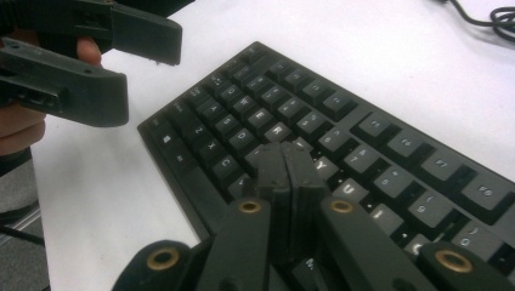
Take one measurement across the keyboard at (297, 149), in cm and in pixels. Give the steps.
Real span ≈ 22.8 cm
Opposite edges: (138, 128), (503, 177)
Apparent span = sqrt((503 - 138)^2 + (177 - 128)^2) = 368 px
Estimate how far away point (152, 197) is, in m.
0.185
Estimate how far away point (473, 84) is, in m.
0.169
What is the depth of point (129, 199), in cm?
18.9
